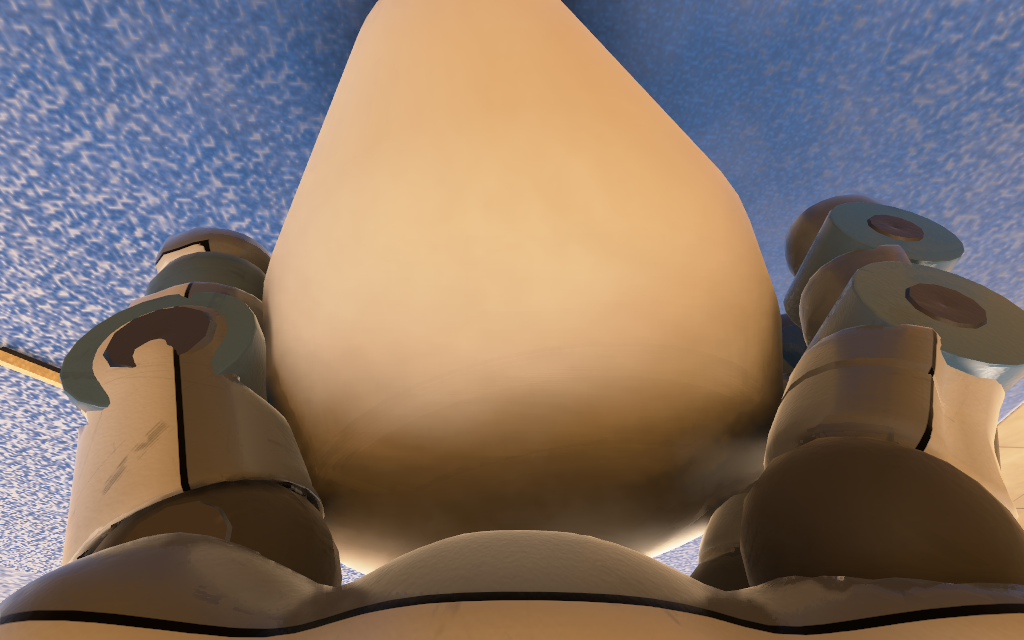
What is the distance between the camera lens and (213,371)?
0.070m

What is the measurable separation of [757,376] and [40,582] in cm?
7.9

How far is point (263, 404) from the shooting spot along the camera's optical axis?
0.070 m

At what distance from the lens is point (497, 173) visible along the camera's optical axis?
0.065 meters

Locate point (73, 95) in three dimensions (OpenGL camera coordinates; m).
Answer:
(-0.207, 0.106, -0.224)

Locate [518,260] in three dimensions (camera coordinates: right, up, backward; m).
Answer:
(0.001, 0.007, -0.059)

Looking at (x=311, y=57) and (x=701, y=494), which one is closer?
(x=701, y=494)

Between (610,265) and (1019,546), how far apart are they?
0.045m

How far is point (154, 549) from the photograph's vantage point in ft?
0.139

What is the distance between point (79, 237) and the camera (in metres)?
0.276

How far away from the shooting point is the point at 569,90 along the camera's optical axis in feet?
0.259

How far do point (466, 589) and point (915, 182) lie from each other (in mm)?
317

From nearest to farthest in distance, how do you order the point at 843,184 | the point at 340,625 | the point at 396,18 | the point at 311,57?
the point at 340,625, the point at 396,18, the point at 311,57, the point at 843,184

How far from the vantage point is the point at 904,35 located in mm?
204

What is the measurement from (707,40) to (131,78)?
0.857 feet

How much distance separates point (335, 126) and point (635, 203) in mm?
67

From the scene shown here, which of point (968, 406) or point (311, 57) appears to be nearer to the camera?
point (968, 406)

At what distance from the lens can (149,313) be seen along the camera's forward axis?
0.077 metres

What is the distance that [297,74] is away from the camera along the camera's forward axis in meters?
0.217

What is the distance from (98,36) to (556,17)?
0.214 metres

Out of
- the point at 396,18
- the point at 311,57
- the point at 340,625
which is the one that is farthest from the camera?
the point at 311,57

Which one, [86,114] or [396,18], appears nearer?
[396,18]

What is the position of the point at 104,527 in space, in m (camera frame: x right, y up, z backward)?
(-0.045, -0.023, -0.052)
